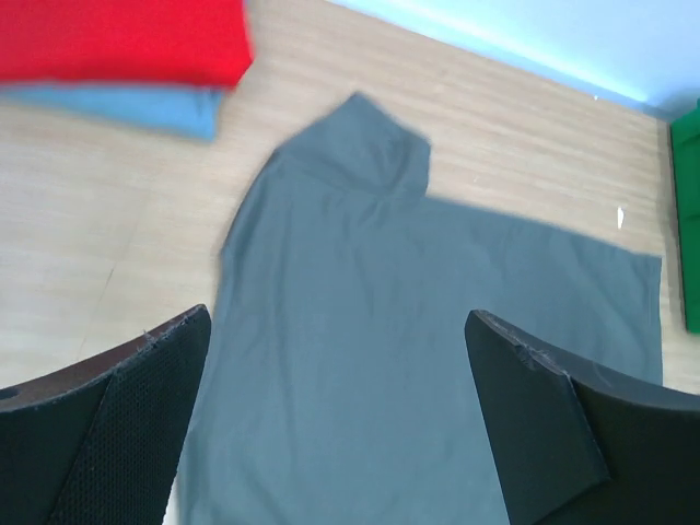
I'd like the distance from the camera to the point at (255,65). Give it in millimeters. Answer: about 462 millimeters
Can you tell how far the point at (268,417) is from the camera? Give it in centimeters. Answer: about 39.6 centimeters
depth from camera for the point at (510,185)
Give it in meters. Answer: about 0.539 meters
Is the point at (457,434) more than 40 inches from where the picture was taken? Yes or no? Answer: no
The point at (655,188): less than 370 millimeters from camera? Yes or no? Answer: no
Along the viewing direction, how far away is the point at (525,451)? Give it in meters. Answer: about 0.103 meters
